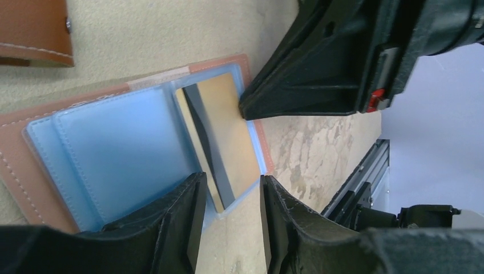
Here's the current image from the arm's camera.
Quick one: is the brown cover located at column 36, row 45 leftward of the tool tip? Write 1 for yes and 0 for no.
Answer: 1
